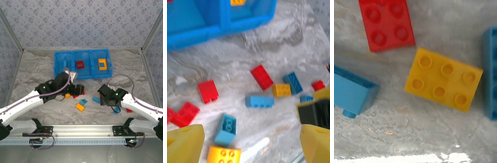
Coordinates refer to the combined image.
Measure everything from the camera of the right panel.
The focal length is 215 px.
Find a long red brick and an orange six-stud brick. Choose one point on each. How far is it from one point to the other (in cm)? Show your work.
Long red brick: at (382, 7), depth ≈ 14.2 cm
Orange six-stud brick: at (444, 79), depth ≈ 14.8 cm
Offset in the image plane ≈ 6.3 cm
Depth offset = 14.8 − 14.2 = 0.6 cm
Straight-line distance = √(offset in the image plane² + depth offset²) = √(6.3² + 0.6²) = 6.3 cm
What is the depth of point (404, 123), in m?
0.171
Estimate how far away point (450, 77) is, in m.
0.147
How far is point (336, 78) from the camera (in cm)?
13.6
